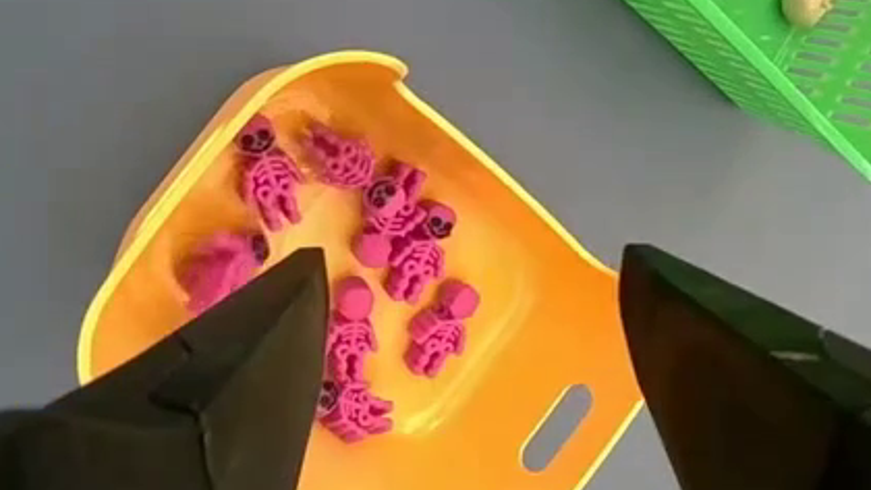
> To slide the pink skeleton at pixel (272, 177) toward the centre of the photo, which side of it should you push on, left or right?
left
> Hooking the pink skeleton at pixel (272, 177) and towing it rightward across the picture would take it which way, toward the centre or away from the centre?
toward the centre
